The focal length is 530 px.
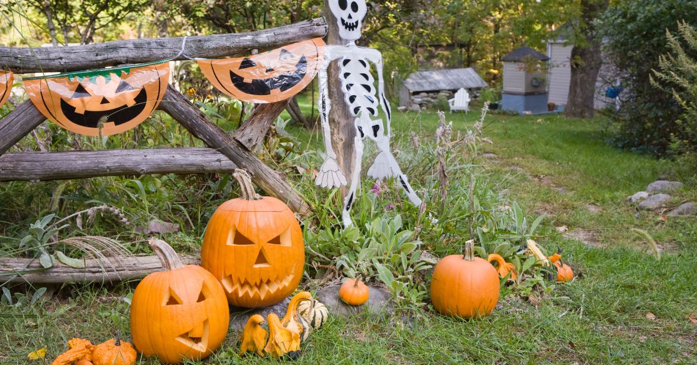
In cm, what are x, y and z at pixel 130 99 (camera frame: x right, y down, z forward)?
(-122, -47, 298)

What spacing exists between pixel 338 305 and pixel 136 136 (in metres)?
2.36

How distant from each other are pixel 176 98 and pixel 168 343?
58.8 inches

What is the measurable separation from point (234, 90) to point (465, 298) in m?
1.80

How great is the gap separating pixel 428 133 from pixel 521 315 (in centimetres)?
297

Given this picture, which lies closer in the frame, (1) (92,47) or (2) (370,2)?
(1) (92,47)

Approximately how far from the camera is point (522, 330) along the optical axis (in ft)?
9.33

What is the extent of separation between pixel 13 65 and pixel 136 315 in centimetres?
147

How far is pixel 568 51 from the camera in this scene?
17346mm

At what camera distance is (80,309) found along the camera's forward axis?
9.65 feet

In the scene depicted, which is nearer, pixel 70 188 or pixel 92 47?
pixel 92 47

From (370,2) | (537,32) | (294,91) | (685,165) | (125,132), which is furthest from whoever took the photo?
(537,32)

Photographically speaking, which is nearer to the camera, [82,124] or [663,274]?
[82,124]

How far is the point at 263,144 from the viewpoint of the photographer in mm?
3901

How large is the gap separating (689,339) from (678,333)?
5cm

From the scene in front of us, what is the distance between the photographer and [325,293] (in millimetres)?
2971

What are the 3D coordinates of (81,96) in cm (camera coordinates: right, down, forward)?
(-144, -47, 288)

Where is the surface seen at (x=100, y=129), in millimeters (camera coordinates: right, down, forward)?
(-1387, -294, 2983)

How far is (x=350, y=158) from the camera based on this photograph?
3.64 metres

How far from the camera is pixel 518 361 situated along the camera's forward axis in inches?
100.0

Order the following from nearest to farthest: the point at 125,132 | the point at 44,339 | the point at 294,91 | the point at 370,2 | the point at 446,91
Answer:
the point at 44,339, the point at 294,91, the point at 125,132, the point at 370,2, the point at 446,91

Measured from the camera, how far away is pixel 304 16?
781cm

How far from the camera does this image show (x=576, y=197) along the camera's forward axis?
5.62 metres
